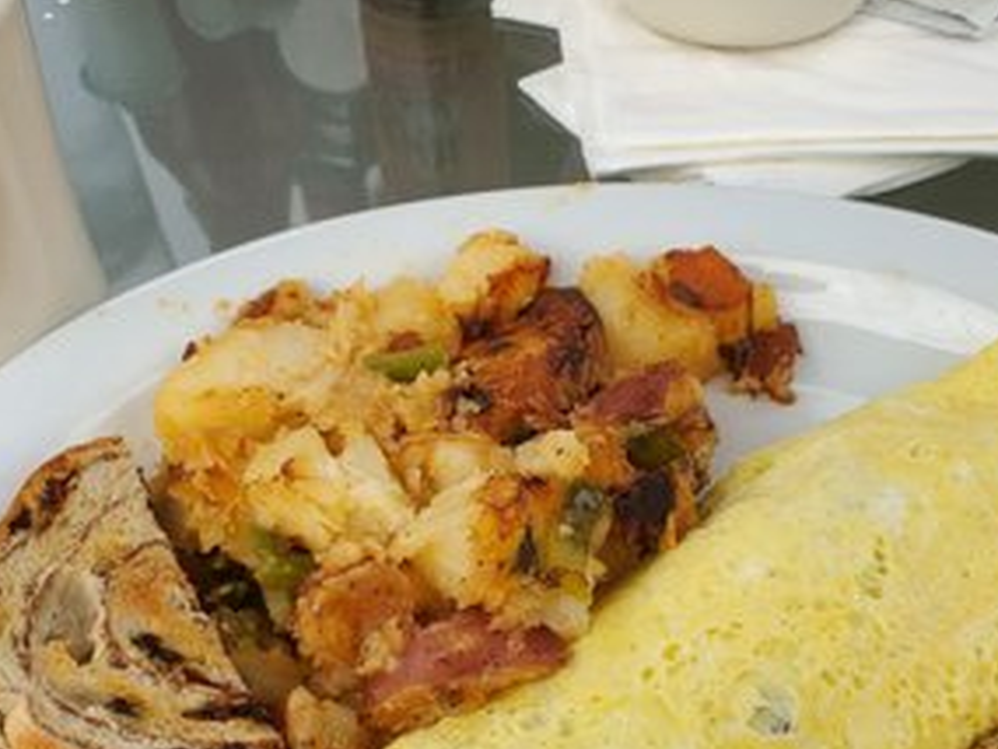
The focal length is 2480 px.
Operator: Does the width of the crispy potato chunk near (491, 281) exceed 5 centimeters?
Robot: no
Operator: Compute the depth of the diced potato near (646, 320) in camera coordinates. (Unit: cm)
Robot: 56.4
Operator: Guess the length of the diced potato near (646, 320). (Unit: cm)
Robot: 3.9
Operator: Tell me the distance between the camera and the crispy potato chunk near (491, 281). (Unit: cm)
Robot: 55.9
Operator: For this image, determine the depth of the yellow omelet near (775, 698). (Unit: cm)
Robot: 47.9
